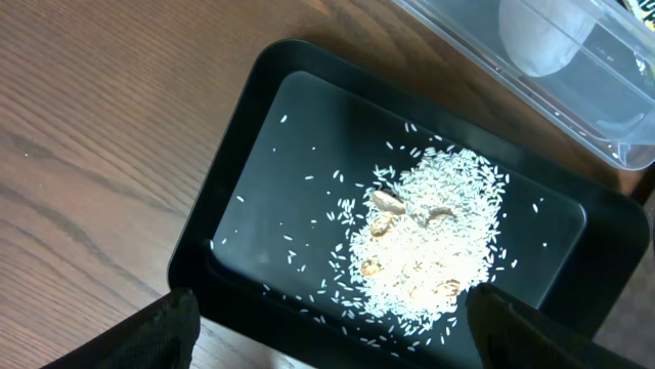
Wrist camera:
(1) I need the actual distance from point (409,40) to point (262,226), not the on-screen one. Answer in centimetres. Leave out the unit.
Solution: 17.3
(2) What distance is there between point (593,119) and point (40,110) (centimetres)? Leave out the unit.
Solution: 40.5
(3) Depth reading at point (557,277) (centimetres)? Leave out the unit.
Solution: 25.0
